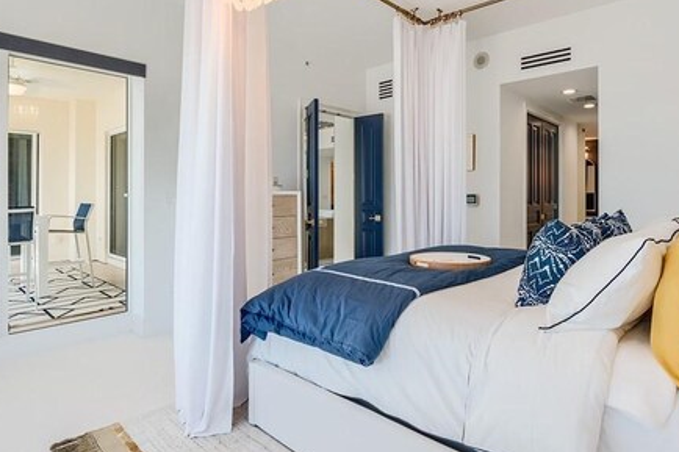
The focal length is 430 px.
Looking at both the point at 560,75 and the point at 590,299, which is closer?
the point at 590,299

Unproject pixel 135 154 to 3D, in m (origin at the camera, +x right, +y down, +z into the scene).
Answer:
(-1.71, -0.62, 3.60)

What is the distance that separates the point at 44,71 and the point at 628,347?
16.6 feet

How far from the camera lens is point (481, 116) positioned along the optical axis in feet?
13.9

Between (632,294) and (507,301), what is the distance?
1.56 ft

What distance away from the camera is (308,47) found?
441 cm

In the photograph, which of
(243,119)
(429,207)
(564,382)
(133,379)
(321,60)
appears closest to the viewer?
(564,382)

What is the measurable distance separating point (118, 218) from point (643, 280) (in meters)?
4.83

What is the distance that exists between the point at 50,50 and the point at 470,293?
3283mm

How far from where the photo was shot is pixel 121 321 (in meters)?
3.67

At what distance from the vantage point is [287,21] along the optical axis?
3.79 m

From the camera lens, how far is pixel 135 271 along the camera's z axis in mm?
3683

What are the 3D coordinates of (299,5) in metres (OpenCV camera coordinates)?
(-0.33, -1.87, 3.47)

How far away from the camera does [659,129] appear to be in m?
3.24

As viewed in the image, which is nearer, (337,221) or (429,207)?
(429,207)

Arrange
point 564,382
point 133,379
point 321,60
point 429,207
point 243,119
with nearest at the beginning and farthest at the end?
1. point 564,382
2. point 243,119
3. point 133,379
4. point 429,207
5. point 321,60

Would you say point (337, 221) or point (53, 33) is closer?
point (53, 33)

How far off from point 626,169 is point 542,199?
5.46ft

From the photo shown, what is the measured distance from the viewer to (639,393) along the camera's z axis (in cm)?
107

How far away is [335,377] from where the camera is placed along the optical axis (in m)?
1.74

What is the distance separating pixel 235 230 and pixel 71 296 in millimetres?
3210

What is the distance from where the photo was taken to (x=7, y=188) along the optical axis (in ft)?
10.2

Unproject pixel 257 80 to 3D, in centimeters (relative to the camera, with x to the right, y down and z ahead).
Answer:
(-44, -80, 227)
